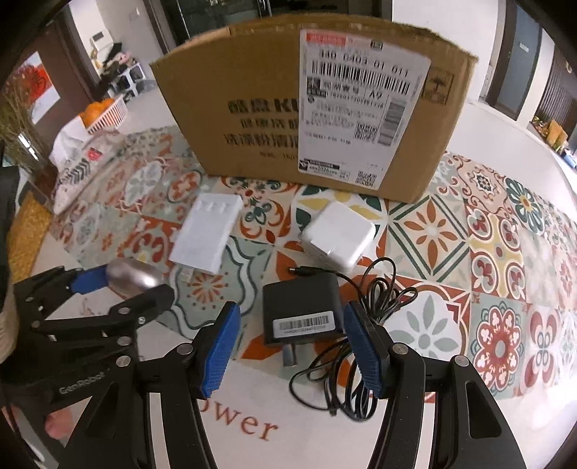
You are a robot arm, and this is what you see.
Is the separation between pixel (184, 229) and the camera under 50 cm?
Yep
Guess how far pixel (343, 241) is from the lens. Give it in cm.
15.3 cm
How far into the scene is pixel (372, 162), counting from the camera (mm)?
160 mm
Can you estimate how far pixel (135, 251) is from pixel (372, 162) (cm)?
25.7 cm
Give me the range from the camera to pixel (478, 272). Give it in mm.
153 mm
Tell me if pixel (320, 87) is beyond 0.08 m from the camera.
Yep
